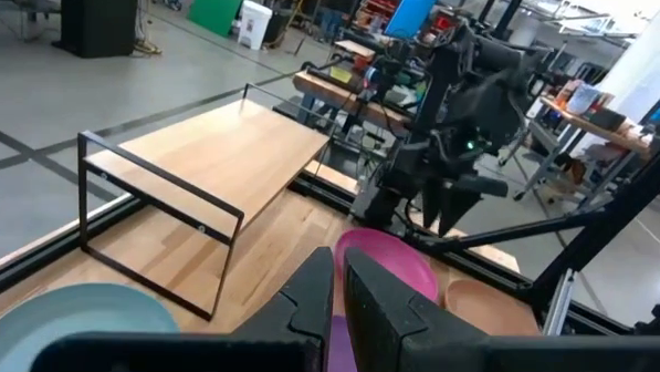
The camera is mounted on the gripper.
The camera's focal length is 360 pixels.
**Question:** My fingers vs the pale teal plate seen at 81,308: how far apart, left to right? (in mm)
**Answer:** 272 mm left.

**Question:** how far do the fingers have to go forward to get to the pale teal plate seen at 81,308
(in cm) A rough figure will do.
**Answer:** 24 cm.

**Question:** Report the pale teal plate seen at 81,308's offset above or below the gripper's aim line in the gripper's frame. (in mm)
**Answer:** 199 mm down.

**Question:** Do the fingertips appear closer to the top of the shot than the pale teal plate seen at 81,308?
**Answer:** Yes.

